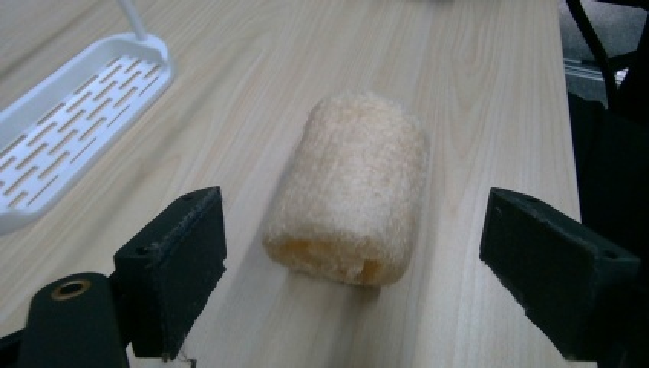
distance camera to pixel (135, 154): 8.2 in
pixel (60, 118) depth value: 8.7 in
farther one between pixel (299, 321) and pixel (31, 209): pixel (31, 209)
depth at pixel (352, 204): 4.7 in
